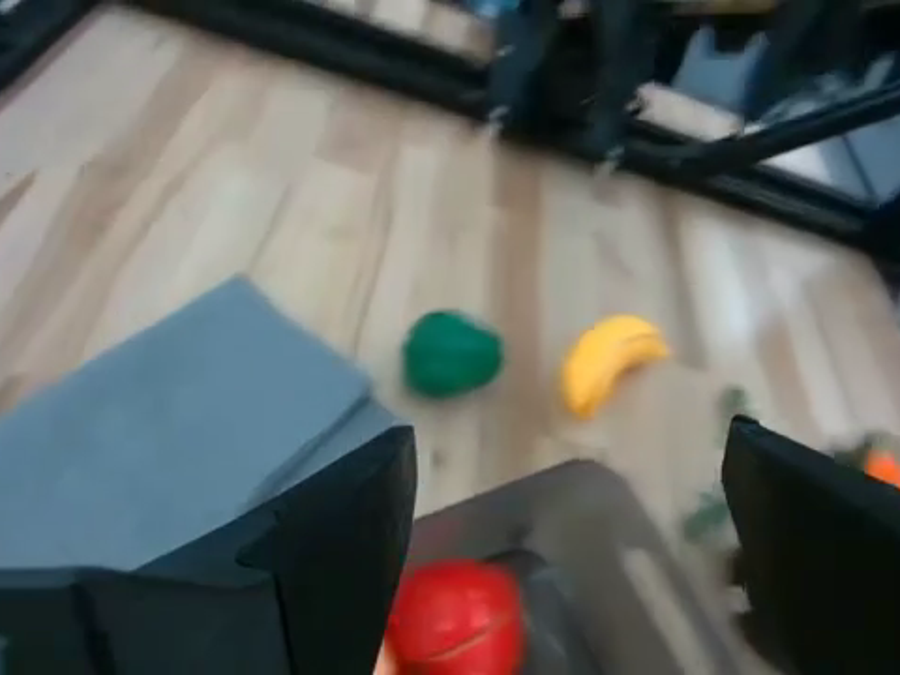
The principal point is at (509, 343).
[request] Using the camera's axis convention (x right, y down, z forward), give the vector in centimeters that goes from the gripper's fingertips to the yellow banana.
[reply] (6.2, -1.9, 27.7)
